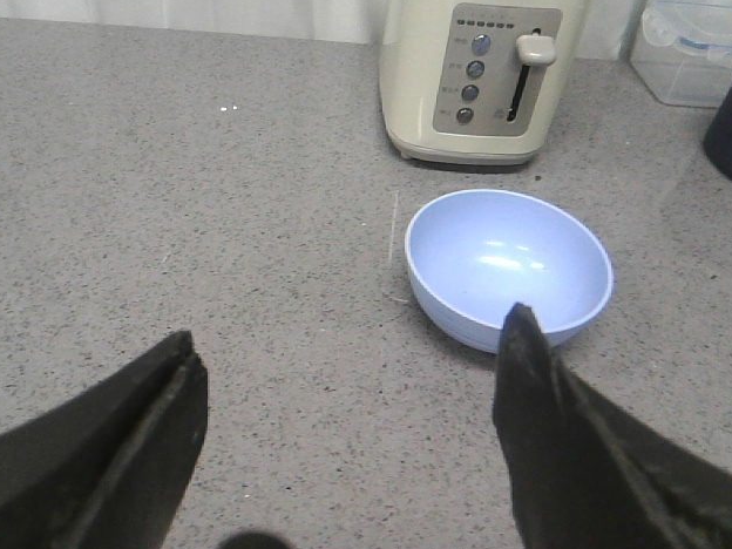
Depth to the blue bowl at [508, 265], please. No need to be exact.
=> It's about 43 cm away.
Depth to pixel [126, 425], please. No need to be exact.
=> It's about 8 cm away.
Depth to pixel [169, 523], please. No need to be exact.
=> It's about 10 cm away.
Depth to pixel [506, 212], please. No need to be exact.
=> It's about 43 cm away.
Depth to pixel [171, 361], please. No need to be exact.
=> It's about 10 cm away.
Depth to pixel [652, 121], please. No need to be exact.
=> It's about 62 cm away.
